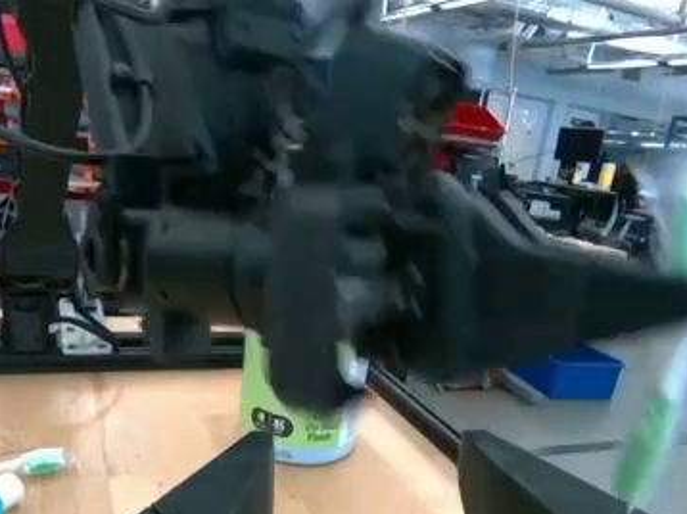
### Lining up with the toothbrush at (41, 461) — what's the left/right and up/down move for the gripper? Tell me briefly.
Slide 21.1 centimetres left and 18.8 centimetres down.

### Estimate the camera's range to the toothbrush at (41, 461). Tell me briefly.
It's 46.5 centimetres away.

